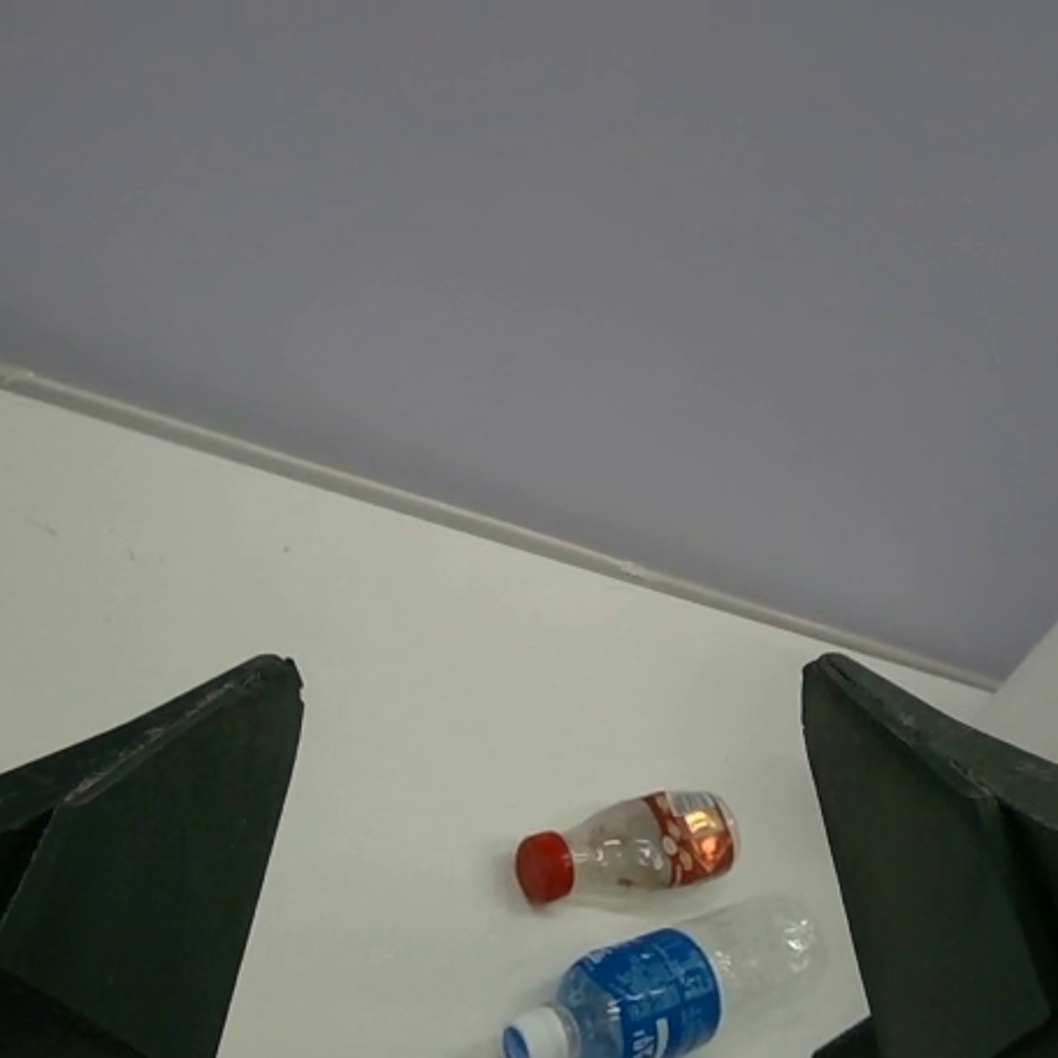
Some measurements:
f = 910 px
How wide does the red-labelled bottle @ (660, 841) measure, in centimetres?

About 5.3 cm across.

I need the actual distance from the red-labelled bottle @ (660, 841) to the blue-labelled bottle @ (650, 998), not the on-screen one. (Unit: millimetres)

approx 117 mm

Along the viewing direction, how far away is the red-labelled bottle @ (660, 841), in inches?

Close to 22.2 in.

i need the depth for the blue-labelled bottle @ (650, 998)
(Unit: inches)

Looks like 18.1 in.

